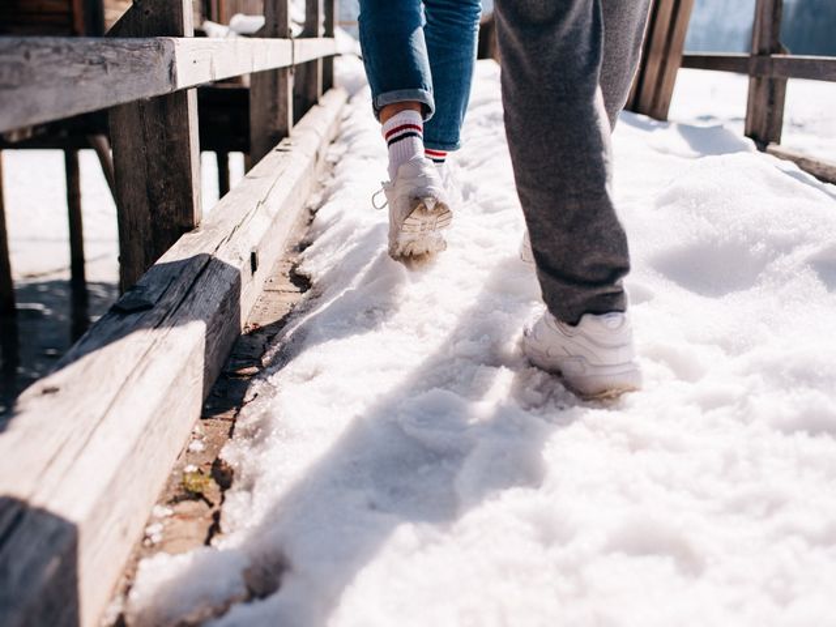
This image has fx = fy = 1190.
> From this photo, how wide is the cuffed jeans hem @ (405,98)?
approx. 0.5 ft
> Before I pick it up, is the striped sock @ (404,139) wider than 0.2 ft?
yes
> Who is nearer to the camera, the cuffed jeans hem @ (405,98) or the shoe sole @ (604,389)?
the shoe sole
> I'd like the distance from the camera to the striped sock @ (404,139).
approx. 8.6 ft
